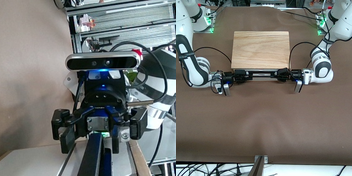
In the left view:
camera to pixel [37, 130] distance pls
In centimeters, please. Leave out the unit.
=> 56.7
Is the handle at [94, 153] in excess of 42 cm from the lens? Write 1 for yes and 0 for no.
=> 0
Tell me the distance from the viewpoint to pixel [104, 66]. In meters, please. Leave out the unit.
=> 0.360
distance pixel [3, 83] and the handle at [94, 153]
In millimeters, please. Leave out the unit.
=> 295
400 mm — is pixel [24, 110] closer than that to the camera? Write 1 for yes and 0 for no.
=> 0
